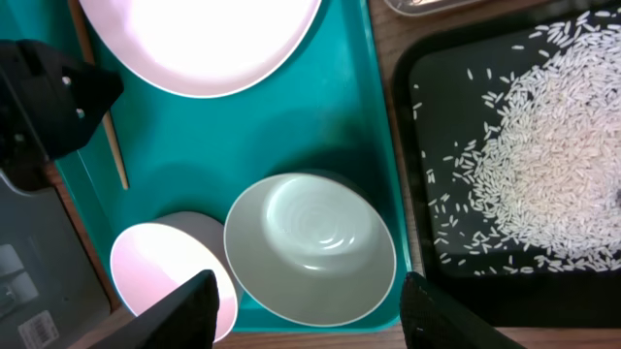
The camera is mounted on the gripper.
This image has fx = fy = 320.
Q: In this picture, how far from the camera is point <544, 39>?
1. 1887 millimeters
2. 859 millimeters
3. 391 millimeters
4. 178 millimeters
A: 4
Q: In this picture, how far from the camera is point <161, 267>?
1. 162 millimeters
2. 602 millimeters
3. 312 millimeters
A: 3
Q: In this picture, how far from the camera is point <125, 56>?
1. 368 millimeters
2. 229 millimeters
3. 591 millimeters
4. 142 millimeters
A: 2
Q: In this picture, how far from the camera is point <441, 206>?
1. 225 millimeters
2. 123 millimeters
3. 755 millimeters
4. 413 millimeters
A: 1
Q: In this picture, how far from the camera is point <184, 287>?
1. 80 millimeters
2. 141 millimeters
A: 1
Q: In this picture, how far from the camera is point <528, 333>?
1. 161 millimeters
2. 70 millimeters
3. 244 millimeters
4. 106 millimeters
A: 3
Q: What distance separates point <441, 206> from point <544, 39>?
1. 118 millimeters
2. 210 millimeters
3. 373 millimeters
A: 1
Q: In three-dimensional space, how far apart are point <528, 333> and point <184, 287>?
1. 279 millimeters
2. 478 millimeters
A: 1
